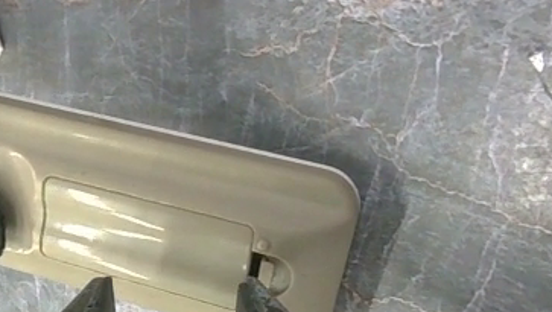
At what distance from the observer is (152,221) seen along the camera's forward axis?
16.0 cm

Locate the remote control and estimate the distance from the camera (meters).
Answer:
(149,213), 0.159 meters

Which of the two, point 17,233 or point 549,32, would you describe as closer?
point 549,32

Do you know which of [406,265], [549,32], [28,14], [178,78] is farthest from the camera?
[28,14]

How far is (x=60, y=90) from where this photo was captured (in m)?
0.27

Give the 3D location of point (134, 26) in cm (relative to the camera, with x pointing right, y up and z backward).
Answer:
(-5.1, 4.6, -23.6)

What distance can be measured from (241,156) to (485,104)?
55mm

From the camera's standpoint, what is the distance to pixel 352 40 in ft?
0.57

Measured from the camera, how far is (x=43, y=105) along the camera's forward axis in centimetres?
16.8

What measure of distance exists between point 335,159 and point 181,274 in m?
0.05

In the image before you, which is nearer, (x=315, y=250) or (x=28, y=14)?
(x=315, y=250)

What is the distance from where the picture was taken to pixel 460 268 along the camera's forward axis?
15.5 cm

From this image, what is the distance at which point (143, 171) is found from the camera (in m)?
0.16

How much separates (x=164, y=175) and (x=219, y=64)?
59 mm

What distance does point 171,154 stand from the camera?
0.16 m

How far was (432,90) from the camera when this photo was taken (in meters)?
0.16

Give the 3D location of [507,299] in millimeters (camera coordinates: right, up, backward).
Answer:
(49, -31, -147)

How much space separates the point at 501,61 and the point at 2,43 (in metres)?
0.24
